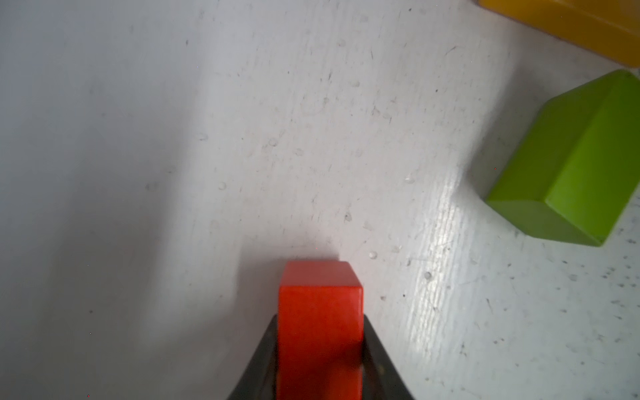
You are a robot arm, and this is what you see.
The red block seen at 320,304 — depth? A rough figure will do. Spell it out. seventy-five millimetres
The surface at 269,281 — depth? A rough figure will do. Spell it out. one hundred nine millimetres
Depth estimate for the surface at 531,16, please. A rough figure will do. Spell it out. one hundred eleven millimetres
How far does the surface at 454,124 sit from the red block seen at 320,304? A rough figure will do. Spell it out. one hundred three millimetres
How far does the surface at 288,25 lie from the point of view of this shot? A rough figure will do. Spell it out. one hundred twelve millimetres
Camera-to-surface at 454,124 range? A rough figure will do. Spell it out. one hundred thirteen millimetres
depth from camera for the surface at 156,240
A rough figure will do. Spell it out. one hundred eight millimetres
